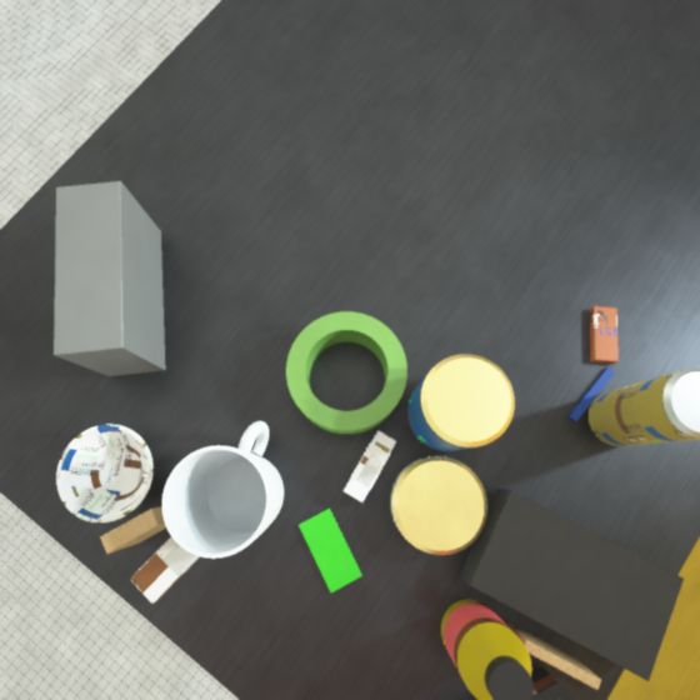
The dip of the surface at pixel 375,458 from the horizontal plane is 0 deg.
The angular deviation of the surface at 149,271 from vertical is 0 deg.
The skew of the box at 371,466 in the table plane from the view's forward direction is 31 deg.
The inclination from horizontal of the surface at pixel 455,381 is 0 deg.
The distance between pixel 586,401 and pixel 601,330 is 7.4 cm.
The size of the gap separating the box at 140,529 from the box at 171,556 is 0.6 cm.
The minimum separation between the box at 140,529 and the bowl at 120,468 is 0.9 cm.
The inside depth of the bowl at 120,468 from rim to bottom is 3.4 cm.
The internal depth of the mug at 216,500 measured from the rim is 10.7 cm.
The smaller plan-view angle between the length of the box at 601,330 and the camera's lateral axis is 85 deg.
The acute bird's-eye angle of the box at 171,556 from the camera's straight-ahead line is 44 deg.
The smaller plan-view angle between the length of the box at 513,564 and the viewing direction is 63 deg.
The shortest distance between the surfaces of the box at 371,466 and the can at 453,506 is 1.8 cm.
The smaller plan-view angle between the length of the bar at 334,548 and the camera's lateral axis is 63 deg.
